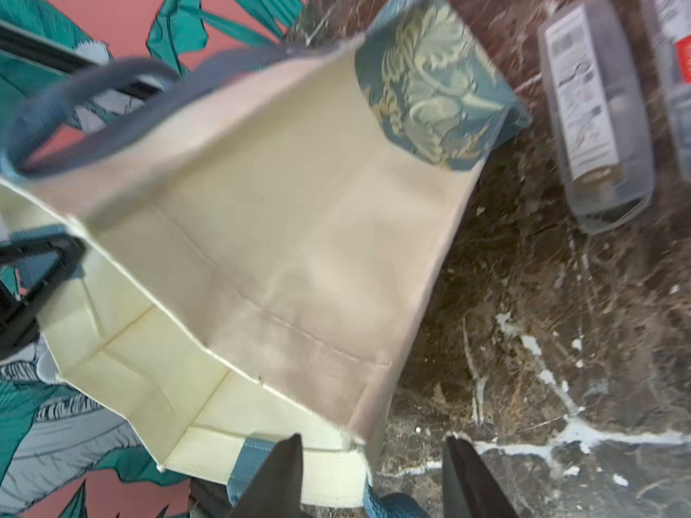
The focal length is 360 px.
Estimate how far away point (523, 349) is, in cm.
24.2
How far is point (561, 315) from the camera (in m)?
0.23
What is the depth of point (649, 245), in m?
0.20
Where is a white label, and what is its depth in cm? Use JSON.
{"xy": [588, 134], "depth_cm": 21.1}
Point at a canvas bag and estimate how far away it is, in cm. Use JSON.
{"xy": [264, 206], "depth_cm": 16.2}
